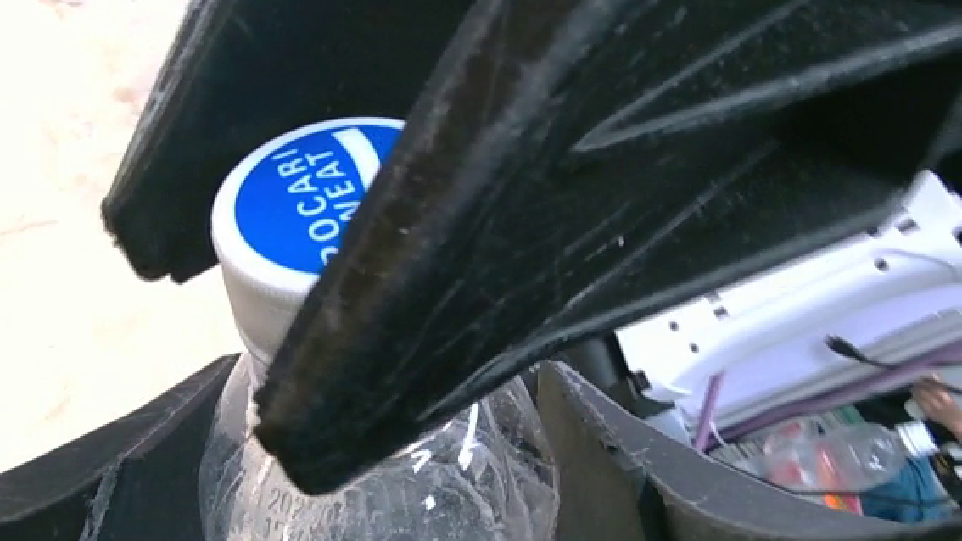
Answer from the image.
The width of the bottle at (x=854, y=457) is 68 mm.
